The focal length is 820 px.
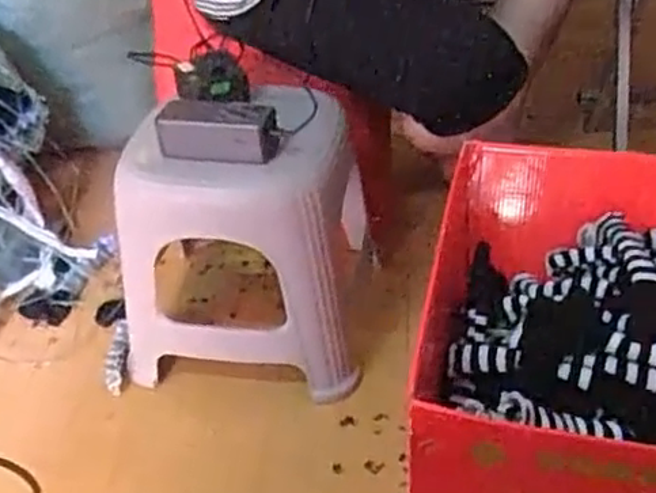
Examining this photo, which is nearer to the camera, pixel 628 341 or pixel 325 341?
pixel 628 341

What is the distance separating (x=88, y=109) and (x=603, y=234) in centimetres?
115.3

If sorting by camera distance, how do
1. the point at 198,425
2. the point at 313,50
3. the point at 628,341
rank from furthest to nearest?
the point at 313,50, the point at 198,425, the point at 628,341

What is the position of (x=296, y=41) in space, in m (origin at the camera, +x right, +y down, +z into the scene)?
(-0.046, -0.300, 1.196)

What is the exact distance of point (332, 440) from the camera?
1.024m

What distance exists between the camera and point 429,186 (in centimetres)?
121.2

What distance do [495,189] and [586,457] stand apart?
400 mm

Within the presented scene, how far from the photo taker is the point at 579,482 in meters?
0.559

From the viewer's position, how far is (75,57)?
1499 millimetres

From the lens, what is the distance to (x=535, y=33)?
60.67 inches

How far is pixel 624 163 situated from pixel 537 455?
377 mm

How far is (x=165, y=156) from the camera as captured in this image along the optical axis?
961 millimetres

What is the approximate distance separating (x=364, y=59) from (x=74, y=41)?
598 mm

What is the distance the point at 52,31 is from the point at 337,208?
629 mm

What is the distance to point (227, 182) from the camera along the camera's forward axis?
94.5 centimetres

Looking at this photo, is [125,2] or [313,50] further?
[125,2]

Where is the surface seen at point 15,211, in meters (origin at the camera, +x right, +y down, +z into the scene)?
(-0.490, -0.056, 1.296)

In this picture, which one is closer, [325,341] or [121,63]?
[325,341]

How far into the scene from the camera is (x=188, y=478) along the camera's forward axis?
1.023 m

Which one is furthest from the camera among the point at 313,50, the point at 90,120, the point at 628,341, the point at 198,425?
the point at 90,120

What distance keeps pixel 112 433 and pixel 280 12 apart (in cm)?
62.3

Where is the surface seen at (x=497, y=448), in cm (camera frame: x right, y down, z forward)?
(11.7, 14.0, 56.4)

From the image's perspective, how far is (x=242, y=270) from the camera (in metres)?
1.298
